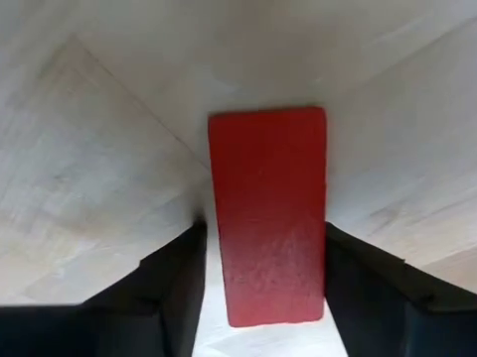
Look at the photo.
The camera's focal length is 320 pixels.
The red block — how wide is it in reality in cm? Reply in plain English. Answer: Probably around 2.8 centimetres.
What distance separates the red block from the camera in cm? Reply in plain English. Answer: The red block sits about 7.5 centimetres away.
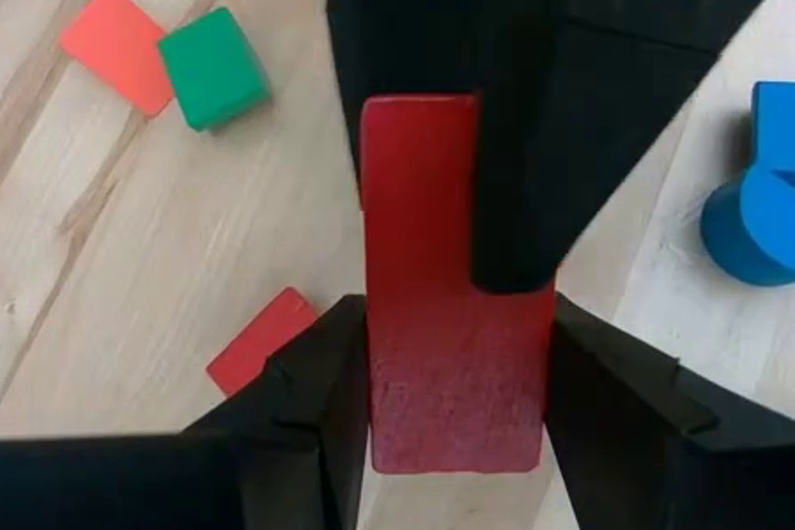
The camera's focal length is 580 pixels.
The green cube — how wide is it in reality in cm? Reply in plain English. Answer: Probably around 3.0 centimetres.
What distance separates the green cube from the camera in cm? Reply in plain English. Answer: The green cube sits about 20.4 centimetres away.
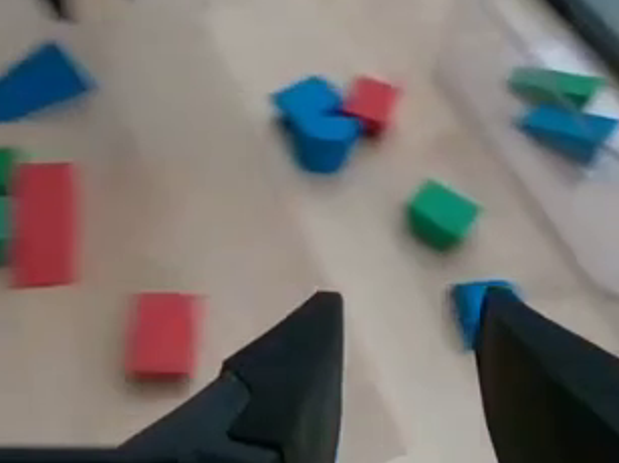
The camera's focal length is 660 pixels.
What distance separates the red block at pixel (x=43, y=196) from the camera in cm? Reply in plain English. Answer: The red block at pixel (x=43, y=196) sits about 33.4 centimetres away.
